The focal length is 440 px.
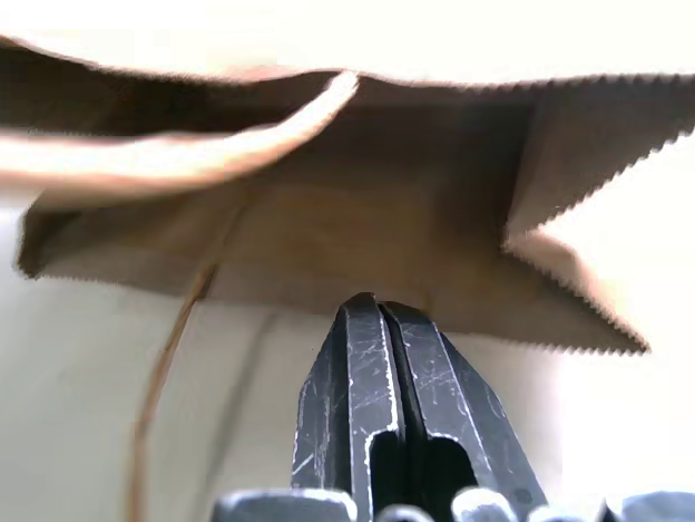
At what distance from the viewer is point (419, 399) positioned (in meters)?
0.062

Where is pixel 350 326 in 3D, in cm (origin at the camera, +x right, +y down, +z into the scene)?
(0.0, 1.1, 7.5)

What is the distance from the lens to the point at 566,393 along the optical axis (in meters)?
0.111

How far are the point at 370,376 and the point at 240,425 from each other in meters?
0.071

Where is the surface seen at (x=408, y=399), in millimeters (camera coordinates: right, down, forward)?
(9, 20, 64)

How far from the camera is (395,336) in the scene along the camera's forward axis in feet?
0.246

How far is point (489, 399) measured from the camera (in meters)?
0.065

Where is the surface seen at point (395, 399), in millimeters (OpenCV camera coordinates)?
(7, 20, 62)

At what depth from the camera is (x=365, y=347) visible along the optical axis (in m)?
0.070

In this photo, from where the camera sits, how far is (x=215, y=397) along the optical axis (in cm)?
12.5

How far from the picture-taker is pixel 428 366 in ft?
0.222

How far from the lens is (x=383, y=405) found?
2.39 inches

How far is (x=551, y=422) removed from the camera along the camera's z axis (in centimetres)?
11.0

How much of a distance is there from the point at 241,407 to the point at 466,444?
0.082m
